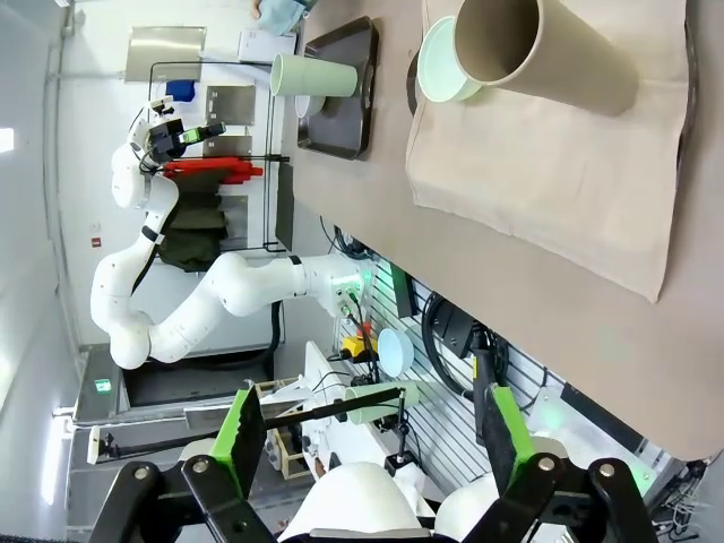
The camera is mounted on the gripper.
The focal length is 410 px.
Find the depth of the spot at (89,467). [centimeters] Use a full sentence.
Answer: The camera sees the spot at (89,467) at a depth of 287.4cm.
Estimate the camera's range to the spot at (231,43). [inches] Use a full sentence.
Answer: Measured from the camera, the spot at (231,43) is 138.8in away.
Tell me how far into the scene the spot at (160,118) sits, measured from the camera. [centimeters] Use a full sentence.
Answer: In camera coordinates, the spot at (160,118) has a depth of 80.2cm.
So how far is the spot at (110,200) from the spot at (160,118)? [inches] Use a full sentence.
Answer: The distance of the spot at (110,200) from the spot at (160,118) is about 141.9in.
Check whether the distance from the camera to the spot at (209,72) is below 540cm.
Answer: yes
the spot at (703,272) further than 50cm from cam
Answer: no
